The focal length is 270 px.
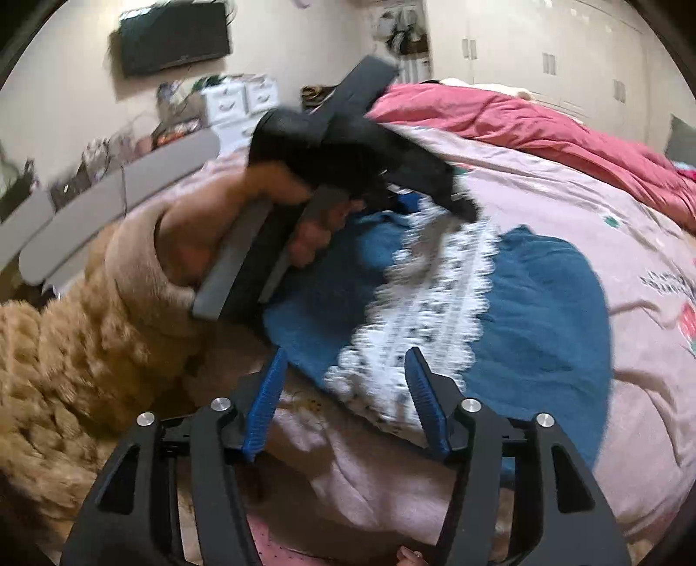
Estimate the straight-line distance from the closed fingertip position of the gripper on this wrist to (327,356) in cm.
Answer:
3.8

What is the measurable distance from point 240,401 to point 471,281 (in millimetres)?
166

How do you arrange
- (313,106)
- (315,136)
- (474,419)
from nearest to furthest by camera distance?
(474,419) → (315,136) → (313,106)

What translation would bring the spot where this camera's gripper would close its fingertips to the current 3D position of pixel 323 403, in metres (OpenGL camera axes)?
(-0.016, -0.039, -0.030)

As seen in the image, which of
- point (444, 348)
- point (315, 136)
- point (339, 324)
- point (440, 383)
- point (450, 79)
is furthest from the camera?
point (450, 79)

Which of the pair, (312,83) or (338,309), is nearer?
(338,309)

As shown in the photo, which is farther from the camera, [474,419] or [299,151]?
[299,151]

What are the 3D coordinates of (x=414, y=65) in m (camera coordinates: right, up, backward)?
(0.841, 2.697, -2.343)

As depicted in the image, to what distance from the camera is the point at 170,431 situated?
0.202ft

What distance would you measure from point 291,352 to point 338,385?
0.04 meters

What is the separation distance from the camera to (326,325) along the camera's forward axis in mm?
179

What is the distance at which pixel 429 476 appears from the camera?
0.12m

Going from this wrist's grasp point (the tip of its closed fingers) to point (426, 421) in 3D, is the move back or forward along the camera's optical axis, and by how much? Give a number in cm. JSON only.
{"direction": "back", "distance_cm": 4.9}

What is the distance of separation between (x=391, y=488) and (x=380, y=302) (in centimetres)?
12.4

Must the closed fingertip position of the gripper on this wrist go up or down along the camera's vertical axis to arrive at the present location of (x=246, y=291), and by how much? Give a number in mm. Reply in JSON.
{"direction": "up", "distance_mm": 33}

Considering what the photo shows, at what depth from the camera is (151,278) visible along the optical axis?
0.12 meters

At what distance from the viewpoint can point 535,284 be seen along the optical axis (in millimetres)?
176

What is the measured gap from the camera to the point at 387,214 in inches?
9.47

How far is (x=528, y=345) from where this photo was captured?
14.7 centimetres

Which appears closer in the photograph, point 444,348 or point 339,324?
point 444,348

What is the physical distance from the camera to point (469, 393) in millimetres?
136

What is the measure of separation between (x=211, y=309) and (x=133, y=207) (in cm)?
118.7

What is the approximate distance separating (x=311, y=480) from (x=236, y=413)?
105mm

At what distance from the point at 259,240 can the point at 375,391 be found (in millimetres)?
105

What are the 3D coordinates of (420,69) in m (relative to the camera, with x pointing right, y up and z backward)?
(0.909, 2.626, -2.346)

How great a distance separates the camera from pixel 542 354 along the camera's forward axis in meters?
0.14

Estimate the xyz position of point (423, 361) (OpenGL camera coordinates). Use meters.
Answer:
(0.033, -0.032, -0.108)
